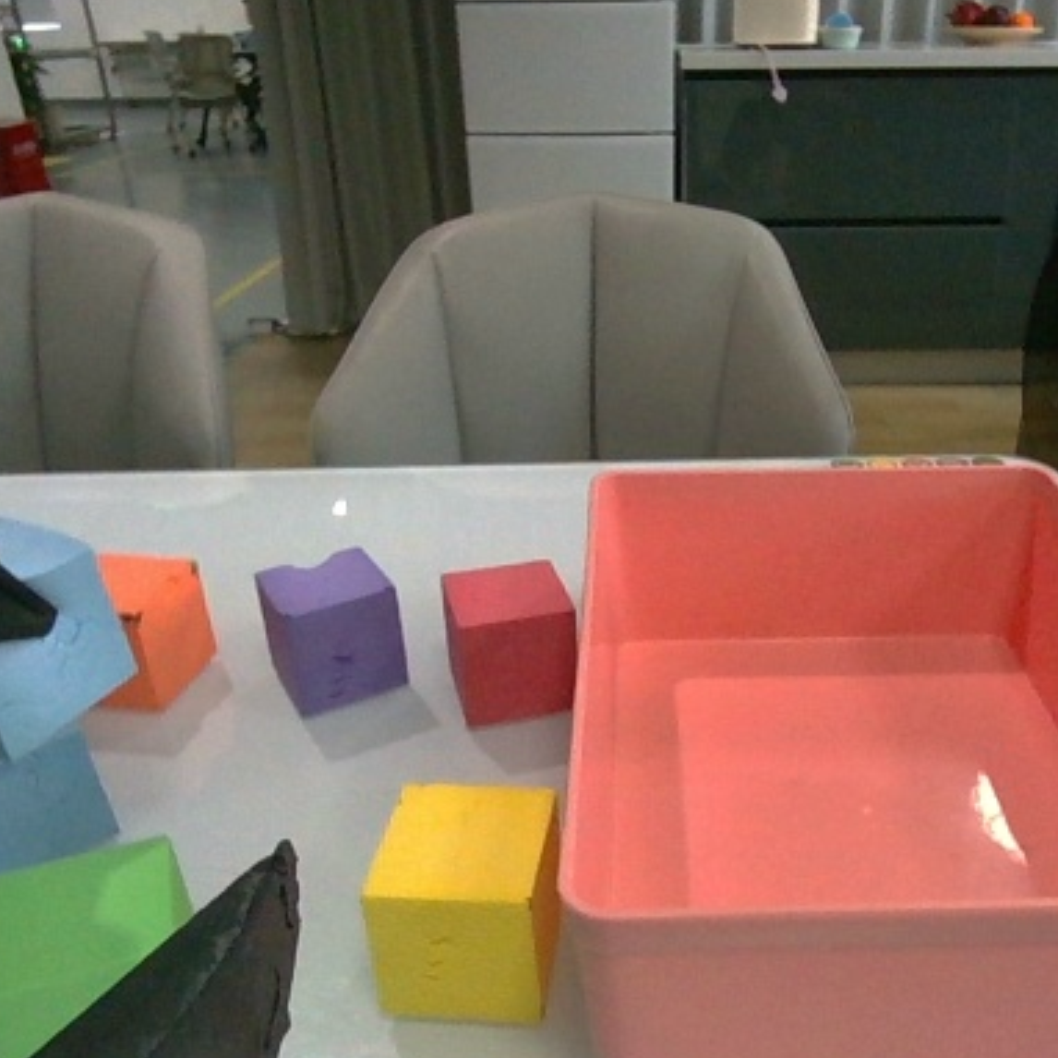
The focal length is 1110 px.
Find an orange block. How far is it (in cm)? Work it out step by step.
Location: (156, 594)
Opposite edges: (157, 558), (157, 707)
Apparent size = 707 − 558 = 149 px
Physical size ≈ 8.1 cm
Depth = focal length × physical size ÷ apparent size = 1110 × 8.1 ÷ 149 = 60.3 cm
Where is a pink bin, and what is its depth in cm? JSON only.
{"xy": [918, 774], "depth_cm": 52.9}
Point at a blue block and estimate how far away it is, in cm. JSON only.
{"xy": [31, 810], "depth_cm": 45.8}
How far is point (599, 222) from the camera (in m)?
1.00
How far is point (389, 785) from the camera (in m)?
0.54
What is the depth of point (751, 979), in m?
0.33
